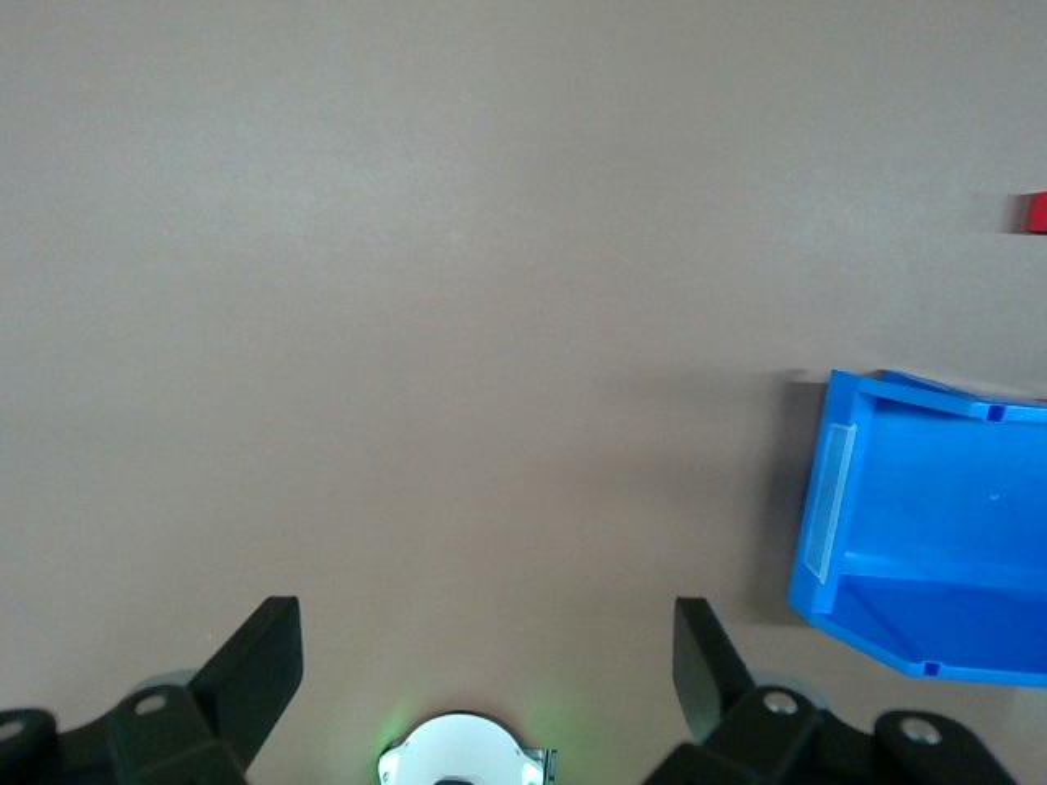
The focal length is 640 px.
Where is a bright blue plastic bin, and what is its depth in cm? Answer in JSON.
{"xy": [921, 565], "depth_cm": 65.8}
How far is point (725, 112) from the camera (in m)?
0.579
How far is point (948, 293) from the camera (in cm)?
61.0
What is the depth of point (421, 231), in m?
0.606
